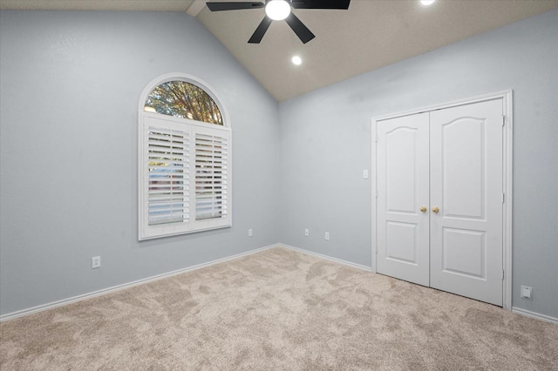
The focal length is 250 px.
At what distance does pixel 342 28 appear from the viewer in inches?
120

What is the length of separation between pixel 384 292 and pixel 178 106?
3597mm

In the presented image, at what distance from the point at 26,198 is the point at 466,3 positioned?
15.2 ft

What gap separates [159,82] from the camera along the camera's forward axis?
326 centimetres

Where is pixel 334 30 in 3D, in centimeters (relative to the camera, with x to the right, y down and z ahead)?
(69, -192, 311)

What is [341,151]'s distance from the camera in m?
3.81

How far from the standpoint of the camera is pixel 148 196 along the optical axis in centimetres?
314

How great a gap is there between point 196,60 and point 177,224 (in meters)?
2.37

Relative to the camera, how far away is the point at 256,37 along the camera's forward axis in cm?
249

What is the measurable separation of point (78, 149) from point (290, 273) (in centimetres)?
291

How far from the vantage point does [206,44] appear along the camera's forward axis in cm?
375

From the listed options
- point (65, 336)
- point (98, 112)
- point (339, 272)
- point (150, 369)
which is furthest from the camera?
point (339, 272)

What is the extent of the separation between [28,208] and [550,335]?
4773 mm

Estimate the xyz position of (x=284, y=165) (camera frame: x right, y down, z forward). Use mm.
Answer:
(107, -370, 4719)

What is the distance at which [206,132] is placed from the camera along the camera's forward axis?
3697mm

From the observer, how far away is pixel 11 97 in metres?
2.35

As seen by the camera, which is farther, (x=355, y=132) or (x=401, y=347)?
(x=355, y=132)

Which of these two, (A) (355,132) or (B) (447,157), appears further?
(A) (355,132)

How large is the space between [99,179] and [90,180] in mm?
87

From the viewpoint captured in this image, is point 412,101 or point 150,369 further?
point 412,101

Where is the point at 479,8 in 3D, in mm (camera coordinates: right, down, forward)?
(1920, -1702, 2398)

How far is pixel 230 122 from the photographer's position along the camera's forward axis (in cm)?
402

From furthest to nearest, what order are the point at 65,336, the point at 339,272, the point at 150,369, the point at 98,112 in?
1. the point at 339,272
2. the point at 98,112
3. the point at 65,336
4. the point at 150,369
